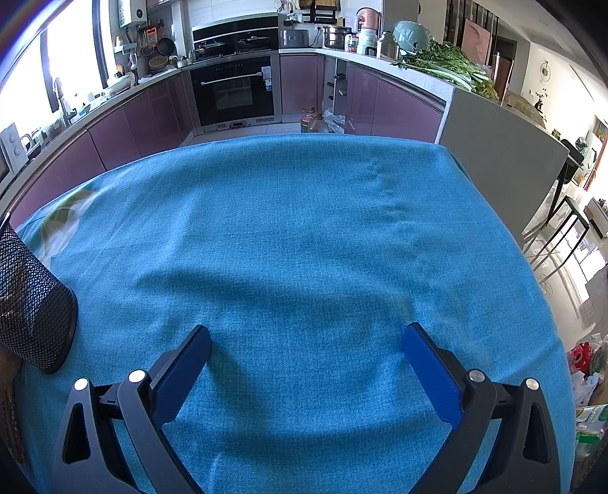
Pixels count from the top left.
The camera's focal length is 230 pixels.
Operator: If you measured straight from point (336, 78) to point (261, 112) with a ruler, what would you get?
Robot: The segment joining point (336, 78) and point (261, 112) has a length of 101.4cm.
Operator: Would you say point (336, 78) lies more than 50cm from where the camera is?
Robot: Yep.
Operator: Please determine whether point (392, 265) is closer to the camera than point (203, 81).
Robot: Yep.
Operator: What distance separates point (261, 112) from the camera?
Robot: Point (261, 112) appears at a camera distance of 190.9cm.
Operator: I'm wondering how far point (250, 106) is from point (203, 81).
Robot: Measured point to point, point (203, 81) and point (250, 106) are 55.9cm apart.
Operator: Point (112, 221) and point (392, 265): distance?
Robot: The distance separating point (112, 221) and point (392, 265) is roughly 24.1cm.
